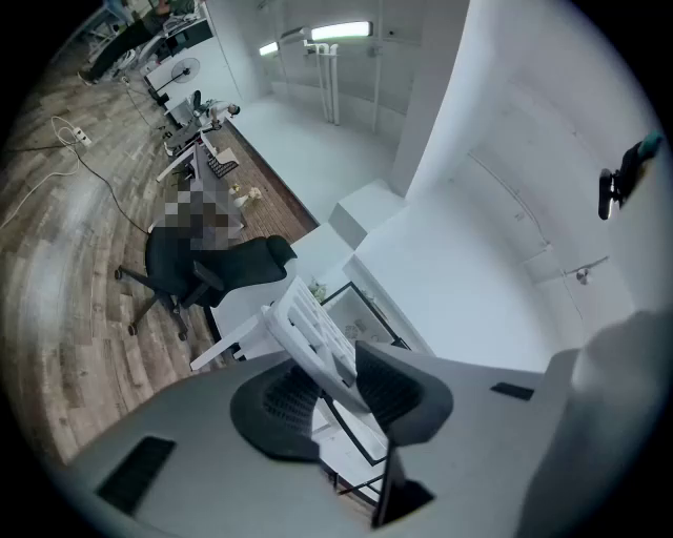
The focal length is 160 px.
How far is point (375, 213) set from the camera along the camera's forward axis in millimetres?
1223

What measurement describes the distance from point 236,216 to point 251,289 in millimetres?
870

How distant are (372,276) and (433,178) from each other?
1.106 metres

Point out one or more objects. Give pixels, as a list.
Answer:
- shelf (317, 331)

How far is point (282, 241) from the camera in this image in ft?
4.110

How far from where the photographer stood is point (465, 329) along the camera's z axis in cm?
102.9

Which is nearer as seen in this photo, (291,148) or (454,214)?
(454,214)

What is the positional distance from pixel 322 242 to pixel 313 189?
0.703 meters

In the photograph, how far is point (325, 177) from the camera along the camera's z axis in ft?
5.476

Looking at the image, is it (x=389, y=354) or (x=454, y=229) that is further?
(x=454, y=229)

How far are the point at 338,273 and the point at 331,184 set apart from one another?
39.14 inches

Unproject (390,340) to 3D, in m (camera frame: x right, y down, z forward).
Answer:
(0.266, 0.374, 0.733)

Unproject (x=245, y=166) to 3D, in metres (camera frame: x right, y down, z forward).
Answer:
(-1.417, -1.547, 2.004)

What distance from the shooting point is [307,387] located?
3.53 inches

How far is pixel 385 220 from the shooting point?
3.946 ft

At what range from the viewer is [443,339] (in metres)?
1.021

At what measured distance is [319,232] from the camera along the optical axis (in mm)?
1369
